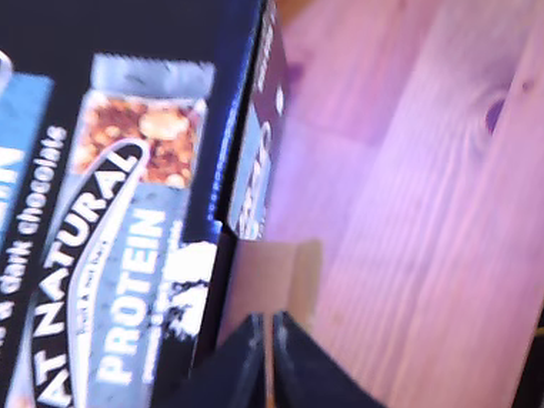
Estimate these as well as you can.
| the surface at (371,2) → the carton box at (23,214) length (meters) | 0.203 |
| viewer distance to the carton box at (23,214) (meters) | 0.208 |
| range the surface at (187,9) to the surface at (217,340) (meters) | 0.115 |
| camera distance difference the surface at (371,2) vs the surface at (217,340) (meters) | 0.104 |
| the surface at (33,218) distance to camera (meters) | 0.207 |
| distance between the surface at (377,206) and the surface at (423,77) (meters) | 0.067 |
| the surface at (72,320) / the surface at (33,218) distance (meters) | 0.036 |
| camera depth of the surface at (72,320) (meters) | 0.197 |
